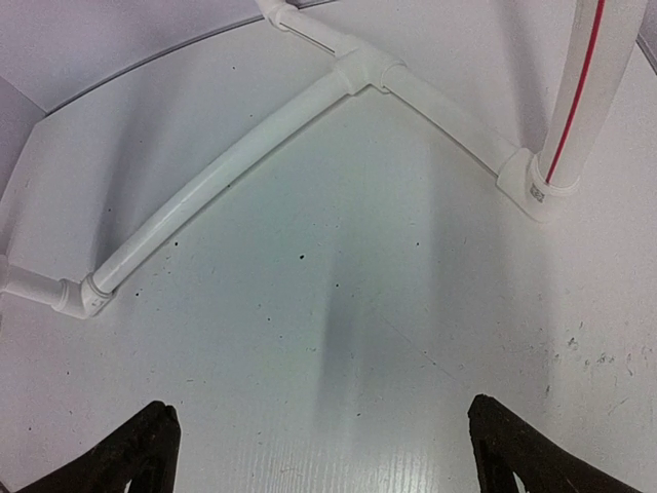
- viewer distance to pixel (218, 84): 37.7 cm.
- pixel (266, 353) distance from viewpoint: 24.2 cm.
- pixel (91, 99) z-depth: 52.1 cm.
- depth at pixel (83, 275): 34.4 cm.
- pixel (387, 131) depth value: 27.4 cm.
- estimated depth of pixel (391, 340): 21.8 cm.
